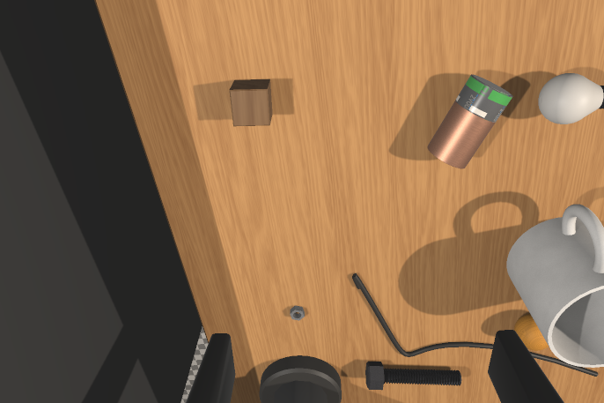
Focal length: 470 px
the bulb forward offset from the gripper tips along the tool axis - 24.4 cm
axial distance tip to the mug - 21.7 cm
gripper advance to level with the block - 25.4 cm
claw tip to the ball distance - 40.1 cm
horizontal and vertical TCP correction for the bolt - right: 10.1 cm and down: 30.7 cm
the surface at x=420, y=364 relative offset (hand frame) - right: 11.1 cm, down: 30.7 cm and forward: 29.3 cm
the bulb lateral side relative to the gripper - right
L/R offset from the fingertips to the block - left: 5.2 cm
